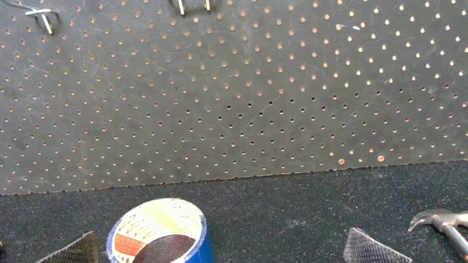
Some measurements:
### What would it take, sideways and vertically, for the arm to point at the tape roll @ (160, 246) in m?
0.069 meters to the left and 0.154 meters down in the tool frame.

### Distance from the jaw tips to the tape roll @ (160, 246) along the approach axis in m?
Around 0.131 meters forward.

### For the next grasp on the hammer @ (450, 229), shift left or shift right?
Going by the photo, right.

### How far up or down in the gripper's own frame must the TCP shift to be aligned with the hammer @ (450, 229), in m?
The up/down offset of the hammer @ (450, 229) from the tool axis, in the gripper frame, is 0.110 meters down.

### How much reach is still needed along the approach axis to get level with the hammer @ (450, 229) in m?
0.117 meters.

